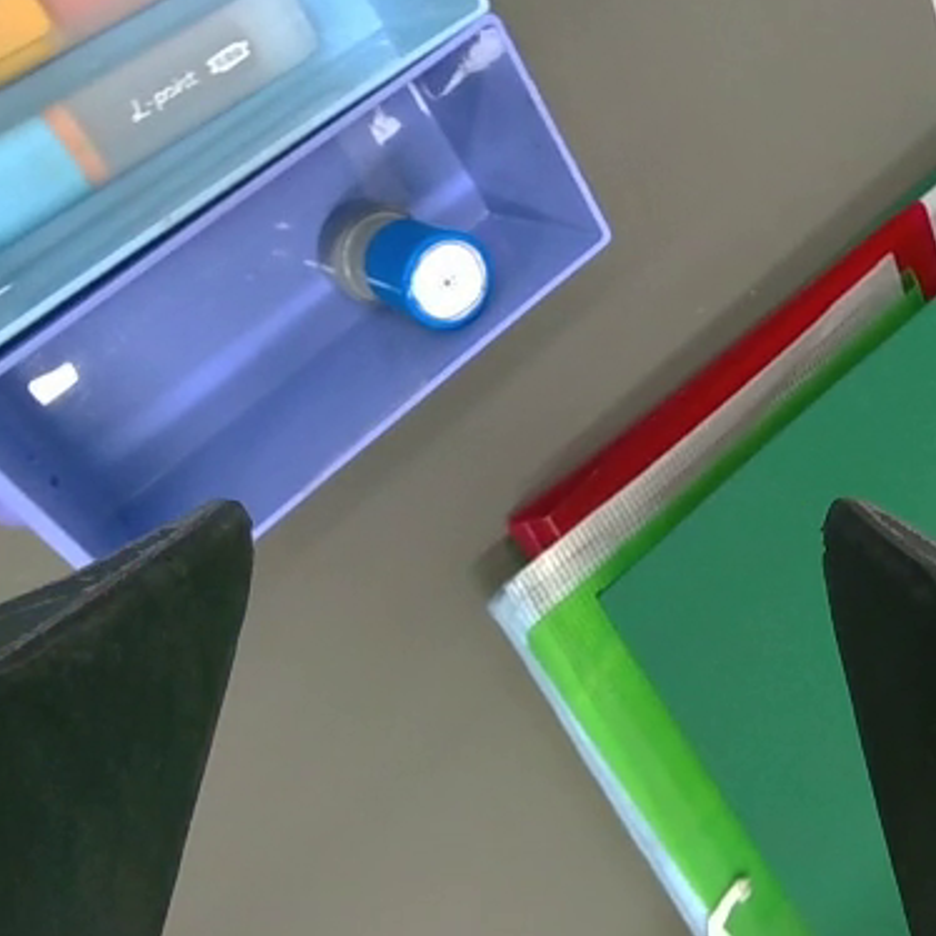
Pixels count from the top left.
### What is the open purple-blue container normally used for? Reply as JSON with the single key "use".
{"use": "holding or storing small items"}

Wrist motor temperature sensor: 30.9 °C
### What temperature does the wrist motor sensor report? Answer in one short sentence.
The wrist motor sensor reports 30.9 °C.

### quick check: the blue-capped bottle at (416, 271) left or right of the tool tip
left

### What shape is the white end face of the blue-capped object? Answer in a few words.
Round, like a disc

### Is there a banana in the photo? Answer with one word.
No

